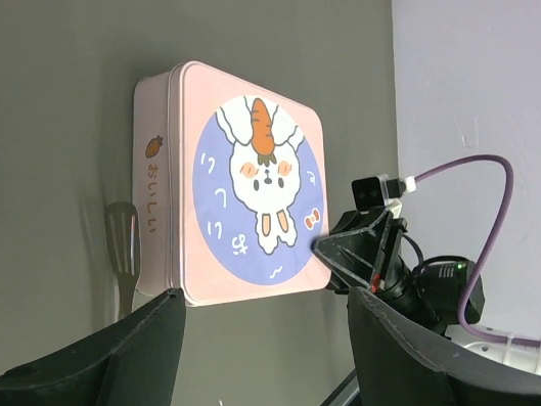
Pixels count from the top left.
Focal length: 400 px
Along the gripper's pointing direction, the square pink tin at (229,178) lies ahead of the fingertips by 168 mm.
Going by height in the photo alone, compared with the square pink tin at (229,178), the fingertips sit lower.
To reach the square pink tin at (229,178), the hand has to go left.
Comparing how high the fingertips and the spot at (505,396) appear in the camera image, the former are higher.
